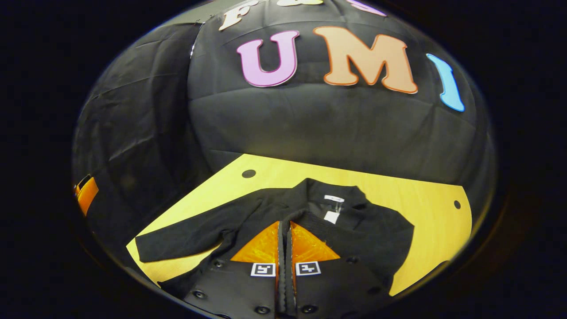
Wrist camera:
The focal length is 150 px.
Depth estimate for the black button-front jacket at 376,239, please.
23.9 centimeters

The point at 157,141 is how far from the camera?
61.1 centimeters

Is the point at 212,225 nearer to the camera than the point at 214,73, or the other way round?
The point at 212,225

Say which is more distant from the camera: the point at 401,171 or the point at 236,85.
The point at 236,85

What's the camera depth reading for the point at 221,83?
54.3 centimeters

Find the distance between the point at 264,123 and the camera.
60.2 centimeters

Give the 3D distance separating the black button-front jacket at 376,239 and the point at 157,141.
107.7 centimeters

what's the real distance the point at 236,85 to the point at 221,83
10.3 centimeters

